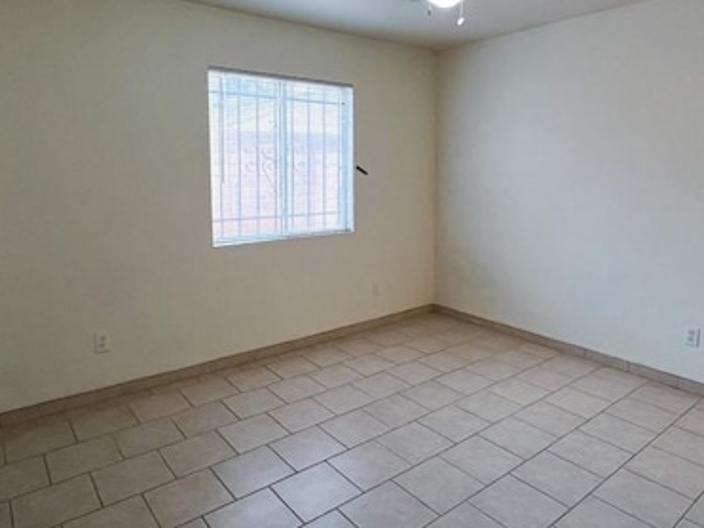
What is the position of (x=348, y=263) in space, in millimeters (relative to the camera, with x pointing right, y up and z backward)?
(-29, 30, -4231)

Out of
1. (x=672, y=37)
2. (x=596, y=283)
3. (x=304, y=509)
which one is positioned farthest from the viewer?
(x=596, y=283)

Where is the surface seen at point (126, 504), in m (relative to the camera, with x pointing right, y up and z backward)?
(-0.94, -0.98, -2.25)

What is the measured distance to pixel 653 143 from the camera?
3.19m

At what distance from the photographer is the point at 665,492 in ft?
7.61

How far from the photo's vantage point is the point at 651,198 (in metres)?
3.26

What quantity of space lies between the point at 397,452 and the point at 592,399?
136 centimetres

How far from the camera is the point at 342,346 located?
13.4 ft

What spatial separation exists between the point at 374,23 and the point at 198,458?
119 inches

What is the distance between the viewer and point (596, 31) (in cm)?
332

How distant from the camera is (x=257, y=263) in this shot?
12.1 ft

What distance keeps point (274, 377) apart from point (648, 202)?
274 cm

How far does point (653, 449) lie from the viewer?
265cm

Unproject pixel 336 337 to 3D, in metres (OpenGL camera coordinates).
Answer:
(-0.12, -0.57, -4.25)

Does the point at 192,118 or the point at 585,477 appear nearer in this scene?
the point at 585,477

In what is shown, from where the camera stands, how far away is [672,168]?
10.3 ft

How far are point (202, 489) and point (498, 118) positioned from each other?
11.0 feet

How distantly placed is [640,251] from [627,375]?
85 centimetres

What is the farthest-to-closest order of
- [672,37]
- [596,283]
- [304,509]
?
[596,283] > [672,37] > [304,509]

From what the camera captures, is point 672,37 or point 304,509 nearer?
point 304,509

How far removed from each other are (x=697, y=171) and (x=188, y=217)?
10.6ft

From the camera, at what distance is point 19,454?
2.60 m

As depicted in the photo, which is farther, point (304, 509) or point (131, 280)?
point (131, 280)
